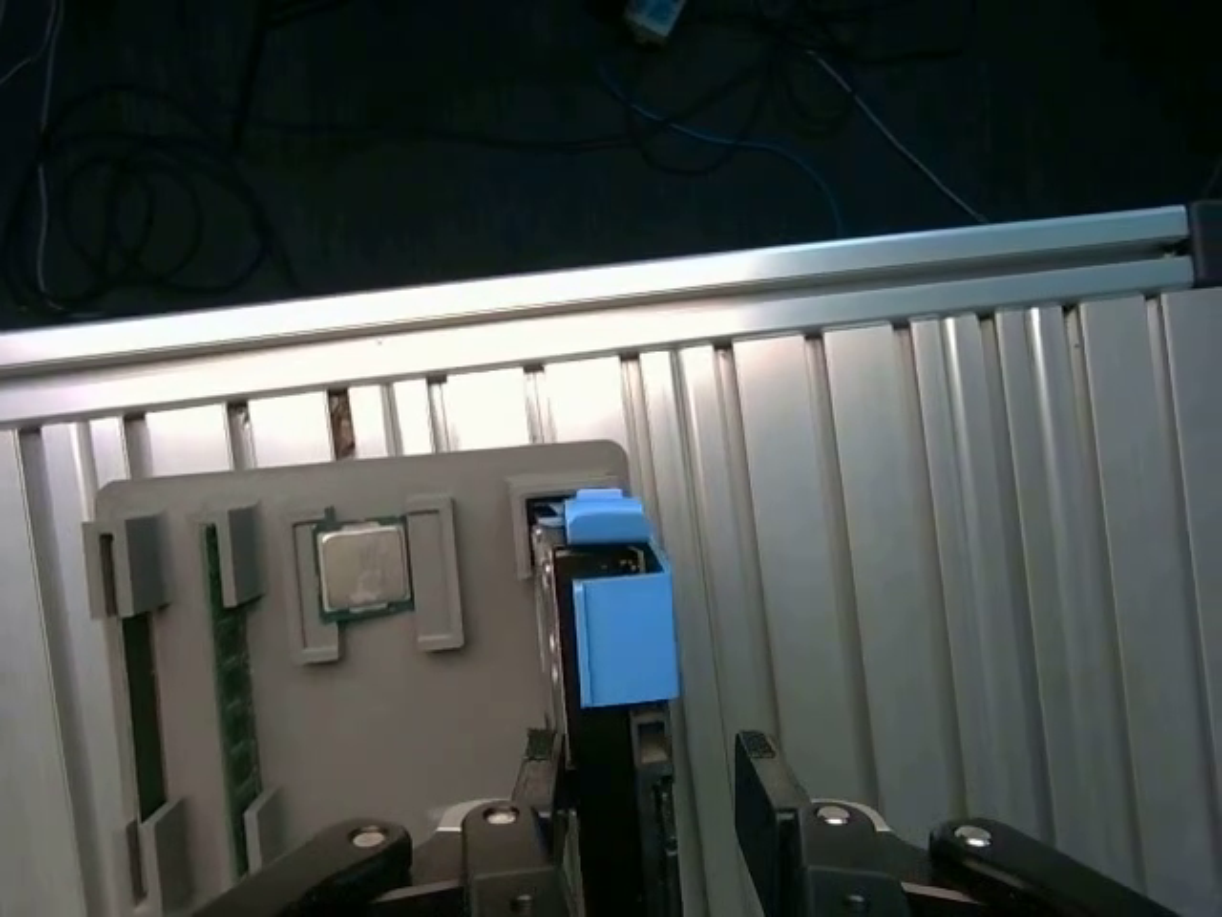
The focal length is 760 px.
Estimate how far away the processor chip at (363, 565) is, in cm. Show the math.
Real span ≈ 3.6 cm
Edge pixels: (359, 522), (368, 615)
Span in pixels = √((368 − 359)² + (615 − 522)²) = 93 px
Depth = focal length × real span / span in pixels = 760 × 3.6 / 93 = 29.4 cm
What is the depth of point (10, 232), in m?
1.105
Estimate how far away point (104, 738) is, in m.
0.297
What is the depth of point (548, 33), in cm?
116.6
